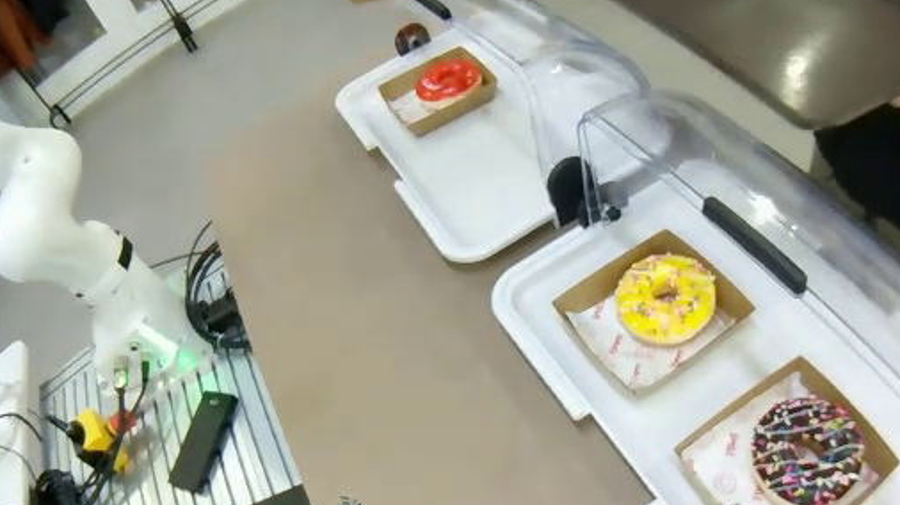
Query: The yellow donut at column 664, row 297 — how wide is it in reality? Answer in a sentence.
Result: From the image, the width of the yellow donut at column 664, row 297 is estimated at 9.3 centimeters.
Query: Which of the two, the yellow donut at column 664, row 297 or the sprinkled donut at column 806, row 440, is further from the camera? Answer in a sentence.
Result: Of the yellow donut at column 664, row 297 and the sprinkled donut at column 806, row 440, the one sitting further away is the yellow donut.
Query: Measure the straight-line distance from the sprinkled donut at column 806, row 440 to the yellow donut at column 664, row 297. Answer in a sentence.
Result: The yellow donut at column 664, row 297 lies at a distance from the sprinkled donut at column 806, row 440 of about 18.8 centimeters.
